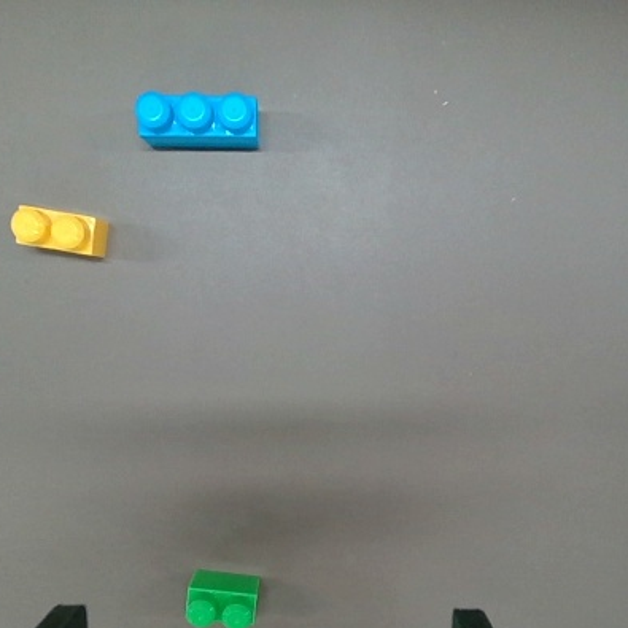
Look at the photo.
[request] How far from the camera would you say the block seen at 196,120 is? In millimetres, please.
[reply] 470 millimetres from the camera.
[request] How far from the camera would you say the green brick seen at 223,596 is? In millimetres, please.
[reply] 560 millimetres from the camera.
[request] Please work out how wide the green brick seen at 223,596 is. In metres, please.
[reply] Approximately 0.043 metres.
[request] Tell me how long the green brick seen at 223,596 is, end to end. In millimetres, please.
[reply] It's about 62 millimetres long.
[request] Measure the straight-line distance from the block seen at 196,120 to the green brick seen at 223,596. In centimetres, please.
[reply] About 40.6 centimetres.
